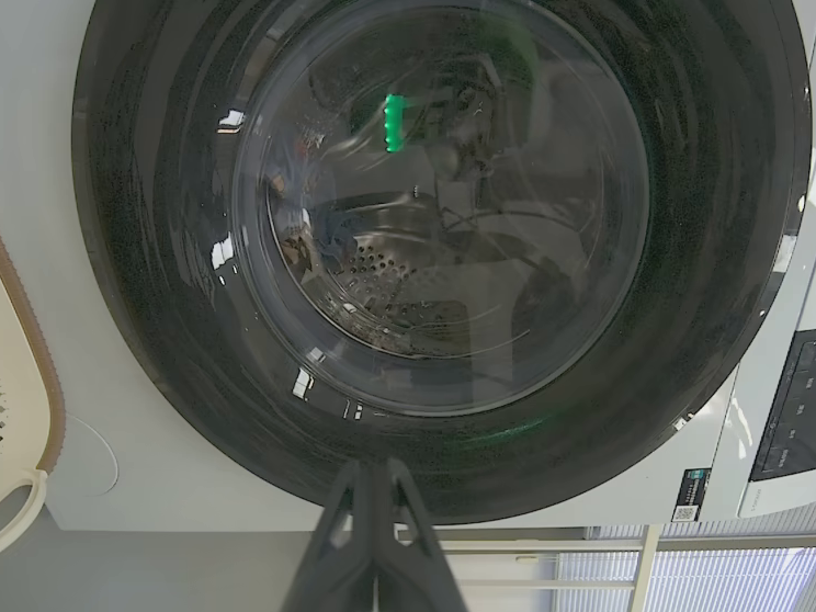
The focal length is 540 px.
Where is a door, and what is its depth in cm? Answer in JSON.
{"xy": [180, 324], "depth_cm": 38.5}
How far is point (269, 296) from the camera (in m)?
0.42
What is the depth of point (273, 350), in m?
0.42
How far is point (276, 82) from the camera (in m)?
0.35
